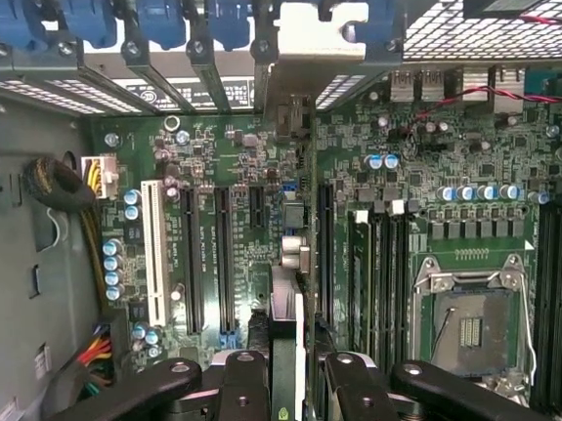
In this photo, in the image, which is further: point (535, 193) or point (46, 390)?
point (535, 193)

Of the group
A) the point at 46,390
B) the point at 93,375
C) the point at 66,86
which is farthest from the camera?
the point at 93,375

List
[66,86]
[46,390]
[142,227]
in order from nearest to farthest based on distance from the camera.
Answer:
[66,86] → [46,390] → [142,227]

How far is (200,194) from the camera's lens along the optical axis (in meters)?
0.233

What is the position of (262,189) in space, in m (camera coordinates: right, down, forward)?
(-0.011, -0.013, 0.226)

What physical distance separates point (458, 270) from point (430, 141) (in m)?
0.084

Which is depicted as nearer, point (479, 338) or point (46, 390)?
point (46, 390)

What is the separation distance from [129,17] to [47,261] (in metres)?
0.129

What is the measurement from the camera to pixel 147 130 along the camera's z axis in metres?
0.226

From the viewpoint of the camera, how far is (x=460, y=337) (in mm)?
253

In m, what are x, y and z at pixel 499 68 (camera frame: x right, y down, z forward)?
(0.117, -0.076, 0.206)

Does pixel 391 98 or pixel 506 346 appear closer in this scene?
pixel 391 98

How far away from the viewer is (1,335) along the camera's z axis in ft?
0.490

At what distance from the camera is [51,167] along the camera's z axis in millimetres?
168

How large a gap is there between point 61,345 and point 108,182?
88 millimetres

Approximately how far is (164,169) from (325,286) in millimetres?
122

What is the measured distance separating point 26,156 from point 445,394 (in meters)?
0.185

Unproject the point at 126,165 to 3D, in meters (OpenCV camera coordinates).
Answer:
(-0.092, -0.027, 0.227)

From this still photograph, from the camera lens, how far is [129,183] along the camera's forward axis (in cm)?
22.8

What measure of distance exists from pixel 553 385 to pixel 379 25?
10.71 inches

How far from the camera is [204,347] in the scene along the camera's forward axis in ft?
0.791

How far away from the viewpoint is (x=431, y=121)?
23.6cm

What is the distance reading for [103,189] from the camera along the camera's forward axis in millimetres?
205
